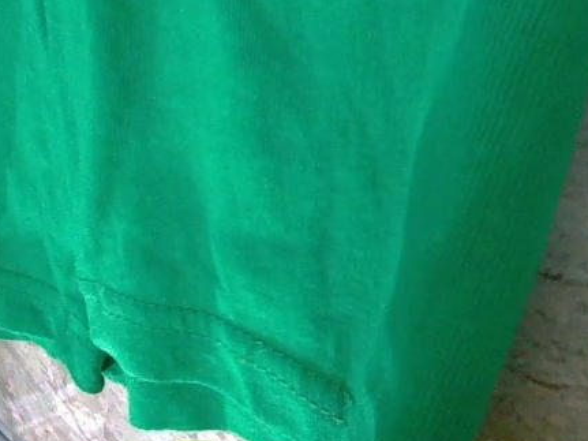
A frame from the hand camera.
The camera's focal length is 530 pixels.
- Distance from camera to the spot at pixel column 4, row 167: does it exceed 40 cm? (yes/no)
- No
- the depth at the spot at pixel column 173, row 402 in cm?
- 13.4 cm
- farther from camera: the spot at pixel column 248, row 27 or the spot at pixel column 75, row 59?
- The spot at pixel column 75, row 59
- Please identify which of the spot at pixel column 465, row 66 and the spot at pixel column 2, row 7 is nearest the camera.
- The spot at pixel column 465, row 66
- How far away from the viewer does the spot at pixel column 173, row 271 sit in cm?
- 12.5 cm
